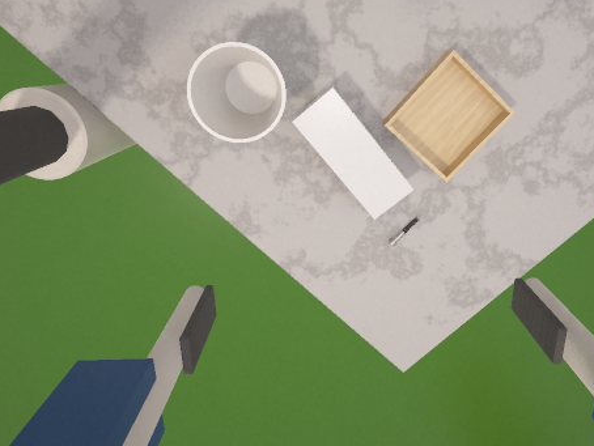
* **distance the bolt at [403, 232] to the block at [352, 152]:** 0.12 m.
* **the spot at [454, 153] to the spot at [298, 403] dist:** 1.39 m.
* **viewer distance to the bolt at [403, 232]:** 0.46 m.
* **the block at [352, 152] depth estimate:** 0.40 m.
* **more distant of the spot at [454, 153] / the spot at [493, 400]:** The spot at [493, 400].
